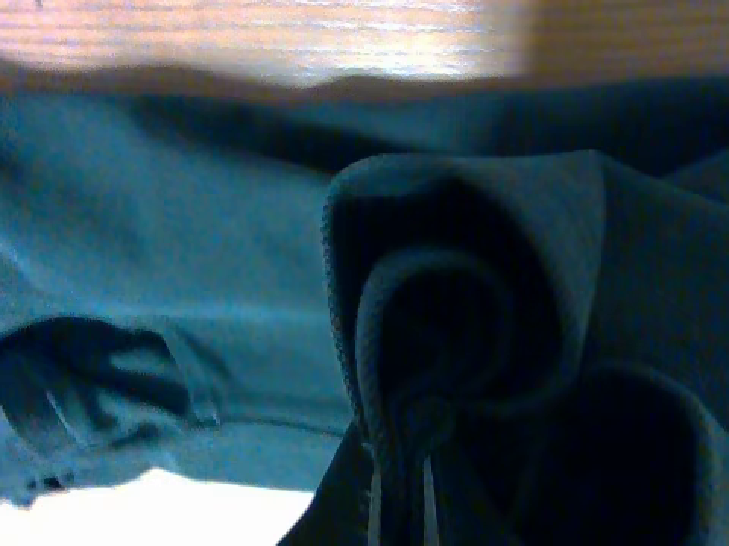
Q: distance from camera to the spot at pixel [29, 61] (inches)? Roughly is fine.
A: 7
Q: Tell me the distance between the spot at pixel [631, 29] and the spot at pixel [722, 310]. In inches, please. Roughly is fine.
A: 3
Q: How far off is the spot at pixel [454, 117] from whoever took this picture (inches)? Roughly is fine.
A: 6
